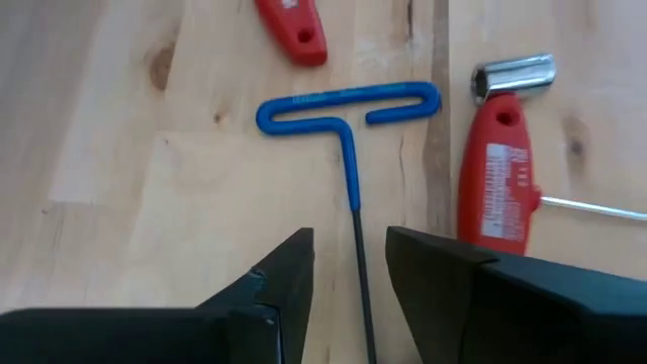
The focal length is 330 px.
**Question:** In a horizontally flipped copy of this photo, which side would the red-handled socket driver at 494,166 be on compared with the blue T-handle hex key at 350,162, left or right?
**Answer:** left

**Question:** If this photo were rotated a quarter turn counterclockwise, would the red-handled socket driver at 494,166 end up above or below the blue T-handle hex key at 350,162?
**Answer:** above

